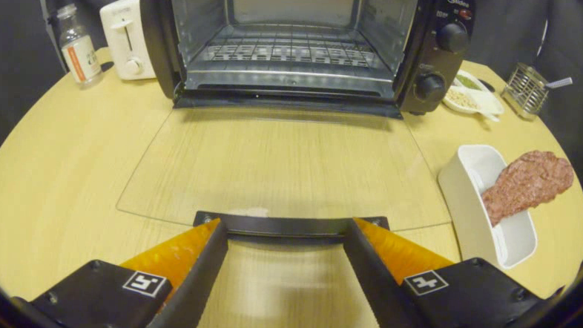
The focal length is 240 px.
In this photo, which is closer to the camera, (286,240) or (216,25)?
(286,240)

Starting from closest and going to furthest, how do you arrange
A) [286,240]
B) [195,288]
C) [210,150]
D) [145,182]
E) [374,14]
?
[195,288], [286,240], [145,182], [210,150], [374,14]

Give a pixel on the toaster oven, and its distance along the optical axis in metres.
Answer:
[303,38], 0.350 metres

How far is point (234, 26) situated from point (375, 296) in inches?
18.43

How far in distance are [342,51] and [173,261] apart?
14.65 inches

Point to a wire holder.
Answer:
[526,89]

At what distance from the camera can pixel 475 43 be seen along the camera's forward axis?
1.668 feet

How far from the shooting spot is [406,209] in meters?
0.206

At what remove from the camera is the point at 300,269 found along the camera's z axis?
0.551 feet

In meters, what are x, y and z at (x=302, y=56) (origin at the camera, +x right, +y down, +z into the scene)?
(0.016, -0.175, 0.311)

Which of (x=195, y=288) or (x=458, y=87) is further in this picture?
(x=458, y=87)

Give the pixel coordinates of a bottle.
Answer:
(77,46)

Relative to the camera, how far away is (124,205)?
0.609 ft

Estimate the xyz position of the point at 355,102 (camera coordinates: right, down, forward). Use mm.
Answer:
(75, -81, 262)

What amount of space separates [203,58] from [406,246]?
0.319 m

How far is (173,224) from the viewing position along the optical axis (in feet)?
0.597

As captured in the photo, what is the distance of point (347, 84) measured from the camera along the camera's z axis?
26.0 cm

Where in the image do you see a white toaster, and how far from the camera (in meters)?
(127, 38), 0.245 meters

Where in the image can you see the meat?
(526,183)

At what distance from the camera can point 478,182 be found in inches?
8.42

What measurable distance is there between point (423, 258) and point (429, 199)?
143 mm

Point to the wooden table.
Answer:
(51,172)

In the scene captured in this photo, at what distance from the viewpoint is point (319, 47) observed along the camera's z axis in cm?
33.5
